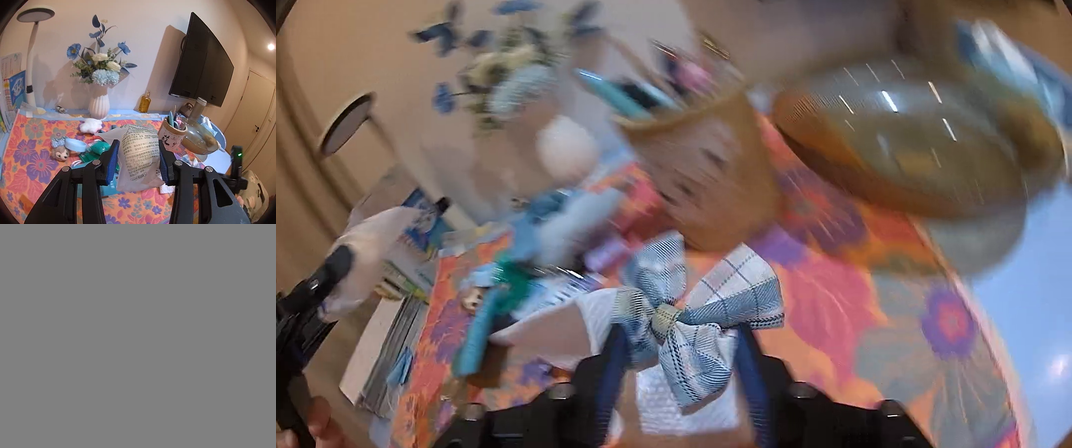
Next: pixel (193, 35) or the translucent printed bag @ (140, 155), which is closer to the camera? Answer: the translucent printed bag @ (140, 155)
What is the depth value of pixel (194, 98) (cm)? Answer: 66.8 cm
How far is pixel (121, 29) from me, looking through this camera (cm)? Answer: 35.9 cm
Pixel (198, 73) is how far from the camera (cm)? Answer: 56.2 cm
